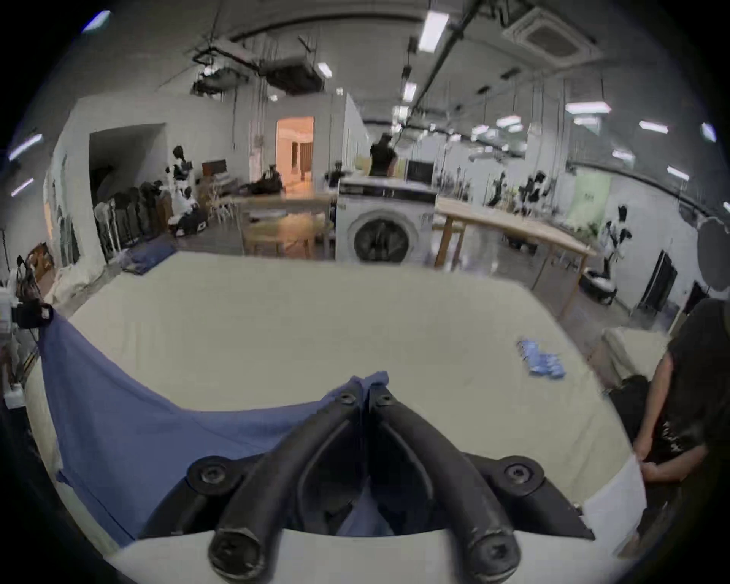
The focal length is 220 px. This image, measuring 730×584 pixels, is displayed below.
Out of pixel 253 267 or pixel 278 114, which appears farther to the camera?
pixel 278 114

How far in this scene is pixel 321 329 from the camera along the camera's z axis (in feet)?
1.687

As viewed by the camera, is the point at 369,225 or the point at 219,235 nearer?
the point at 369,225

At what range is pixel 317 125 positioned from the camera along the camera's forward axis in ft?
15.079

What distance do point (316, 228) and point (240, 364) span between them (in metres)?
1.443

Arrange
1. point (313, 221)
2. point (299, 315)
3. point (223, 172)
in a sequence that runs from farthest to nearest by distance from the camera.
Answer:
point (223, 172), point (313, 221), point (299, 315)

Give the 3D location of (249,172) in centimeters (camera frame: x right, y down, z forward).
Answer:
(-302.9, -316.3, 461.5)

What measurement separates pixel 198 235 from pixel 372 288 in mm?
3527

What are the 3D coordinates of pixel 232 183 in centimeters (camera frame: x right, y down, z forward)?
(-323.9, -264.0, 420.4)

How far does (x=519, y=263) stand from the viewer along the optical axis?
2906 mm

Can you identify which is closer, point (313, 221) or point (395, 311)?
point (395, 311)

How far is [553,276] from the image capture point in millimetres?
2571

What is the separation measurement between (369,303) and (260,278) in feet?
1.289

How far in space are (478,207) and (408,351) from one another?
169.3 cm

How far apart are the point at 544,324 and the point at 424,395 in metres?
0.563

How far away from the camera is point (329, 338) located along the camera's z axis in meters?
0.488

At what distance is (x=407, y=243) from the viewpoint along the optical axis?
132.1cm

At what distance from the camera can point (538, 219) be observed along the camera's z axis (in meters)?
2.925

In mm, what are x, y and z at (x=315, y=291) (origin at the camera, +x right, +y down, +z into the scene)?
(-152, -2, 656)

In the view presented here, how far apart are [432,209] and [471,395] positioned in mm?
1070

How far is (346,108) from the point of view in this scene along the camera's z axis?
14.641 feet

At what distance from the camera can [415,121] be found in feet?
19.185

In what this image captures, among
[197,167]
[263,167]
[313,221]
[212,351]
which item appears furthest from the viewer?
[263,167]
